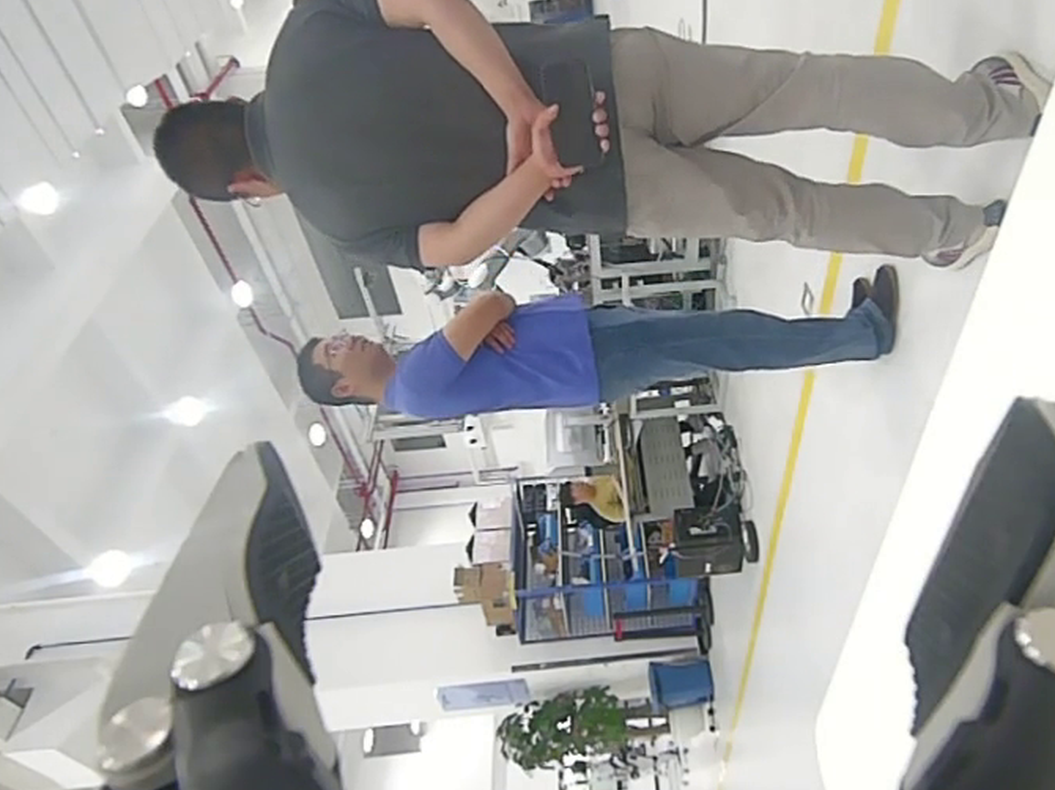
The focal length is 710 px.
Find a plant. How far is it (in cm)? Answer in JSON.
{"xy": [583, 719], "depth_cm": 587.6}
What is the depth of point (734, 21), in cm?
332.0
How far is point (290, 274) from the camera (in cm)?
557.7
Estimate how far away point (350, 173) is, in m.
1.265
